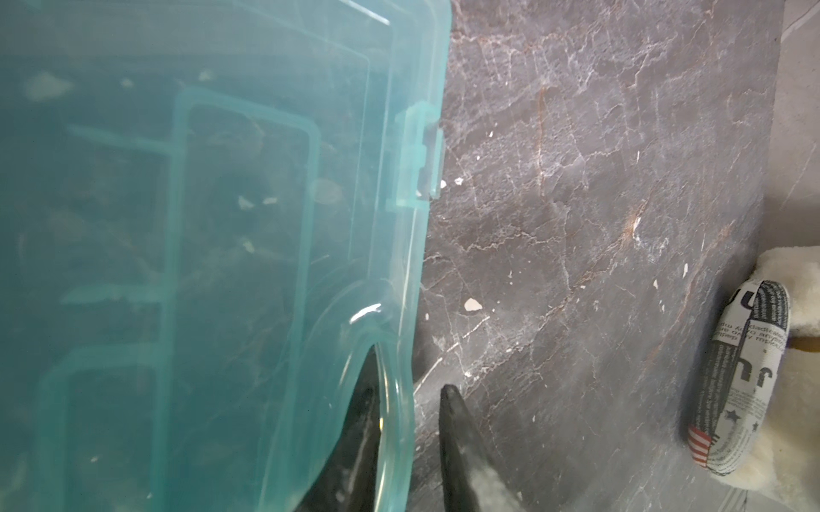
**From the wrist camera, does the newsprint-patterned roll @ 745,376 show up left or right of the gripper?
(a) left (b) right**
b

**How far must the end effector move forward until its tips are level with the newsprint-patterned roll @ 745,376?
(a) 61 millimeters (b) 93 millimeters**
b

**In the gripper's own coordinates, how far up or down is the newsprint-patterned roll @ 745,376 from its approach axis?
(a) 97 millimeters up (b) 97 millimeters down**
b

